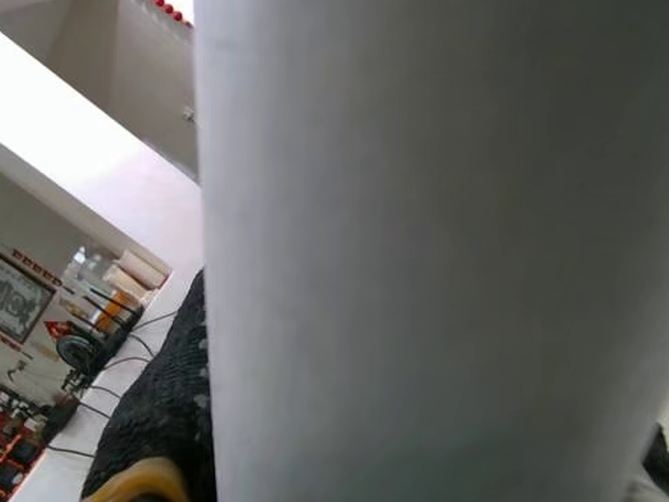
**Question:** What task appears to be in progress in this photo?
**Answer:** The task cannot be determined, because a large object close to the camera blocks most of the view.

**Question:** What distance is point (230,125) from the camera at in centimeters? Format: JSON
**Answer:** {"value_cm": 4.8}

**Question:** Please determine how far apart the spot located at (446,250) and point (348,130) are. Report lengths in centimeters. Format: JSON
**Answer:** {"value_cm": 1.3}

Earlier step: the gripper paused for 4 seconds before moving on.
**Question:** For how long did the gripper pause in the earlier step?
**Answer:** The gripper paused for 4 seconds.

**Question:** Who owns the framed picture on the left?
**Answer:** The photo cannot tell that.

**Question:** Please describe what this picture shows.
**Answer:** A large, smooth, blurry grey surface fills most of the picture, with a tilted view of a cluttered room, a framed picture and a dark textured object on the left.

**Question:** What distance is the spot located at (446,250) from the camera at in centimeters? Format: JSON
**Answer:** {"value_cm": 4.6}

